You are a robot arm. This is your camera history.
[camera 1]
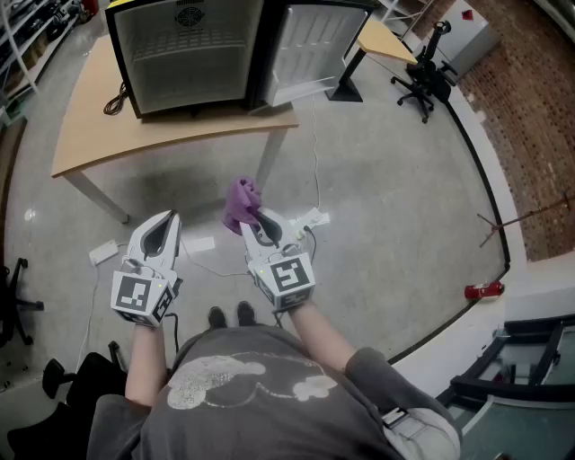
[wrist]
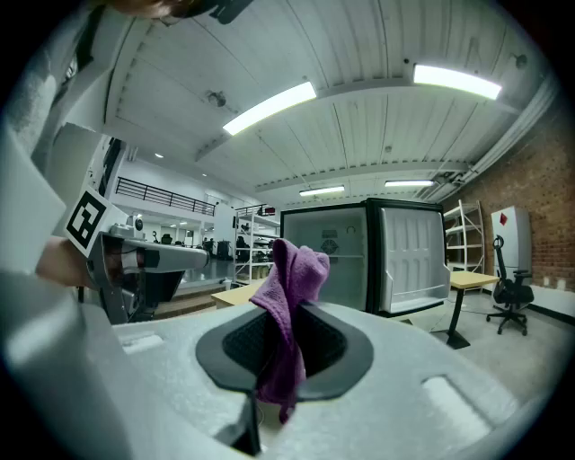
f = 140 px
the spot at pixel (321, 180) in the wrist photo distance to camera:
10 feet.
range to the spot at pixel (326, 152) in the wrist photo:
8 feet.
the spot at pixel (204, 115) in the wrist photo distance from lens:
5 feet.
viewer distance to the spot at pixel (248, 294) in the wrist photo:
3 feet.
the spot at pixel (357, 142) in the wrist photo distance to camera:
6 feet.
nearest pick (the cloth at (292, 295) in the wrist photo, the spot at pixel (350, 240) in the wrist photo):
The cloth at (292, 295) in the wrist photo.
